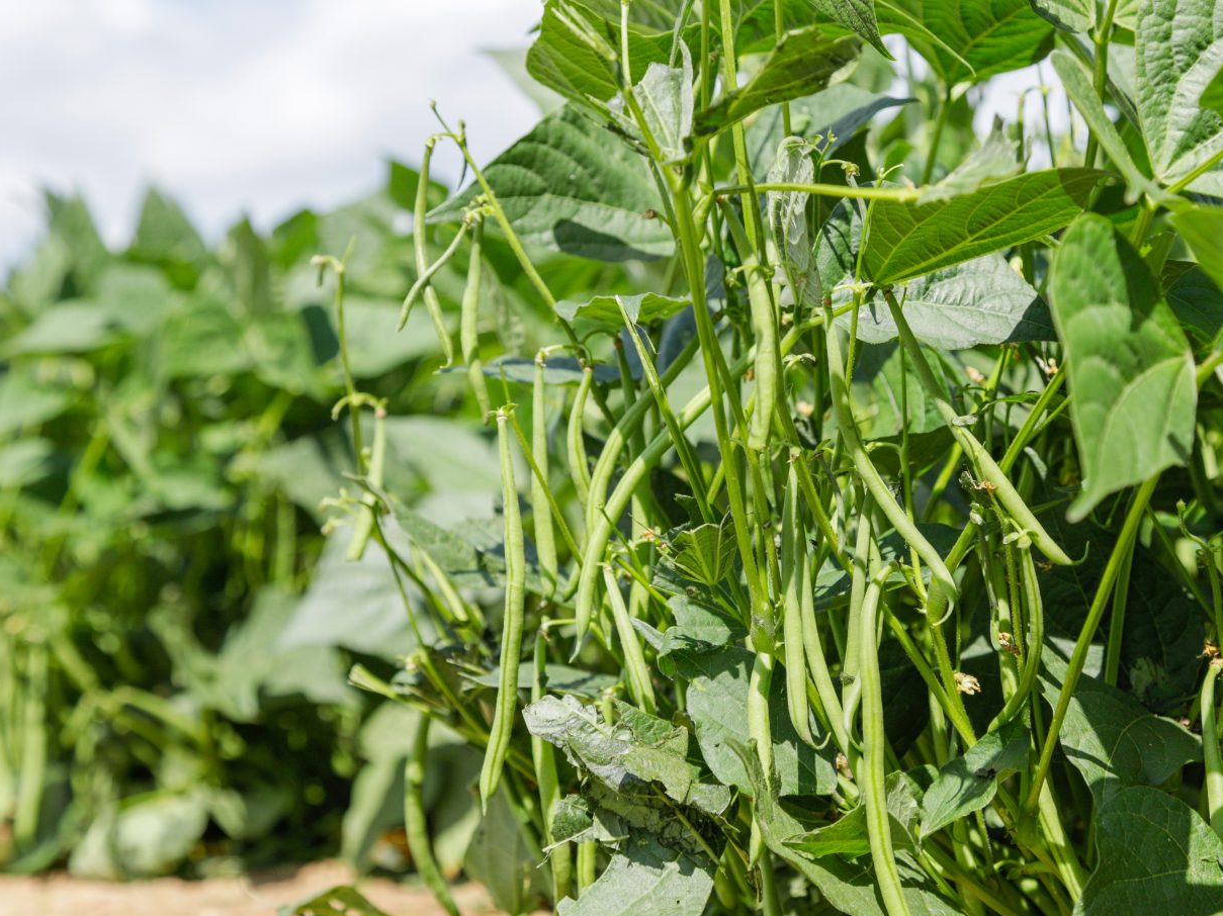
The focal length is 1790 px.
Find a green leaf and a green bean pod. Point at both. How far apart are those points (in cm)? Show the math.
Green leaf: pixel (1119, 362), depth ≈ 46.5 cm
Green bean pod: pixel (511, 619), depth ≈ 60.7 cm
Offset in the image plane ≈ 18.9 cm
Depth offset = 60.7 − 46.5 = 14.2 cm
Straight-line distance = √(offset in the image plane² + depth offset²) = √(18.9² + 14.2²) = 23.6 cm
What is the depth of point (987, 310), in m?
0.583
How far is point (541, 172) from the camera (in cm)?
68.9
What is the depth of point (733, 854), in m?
0.636
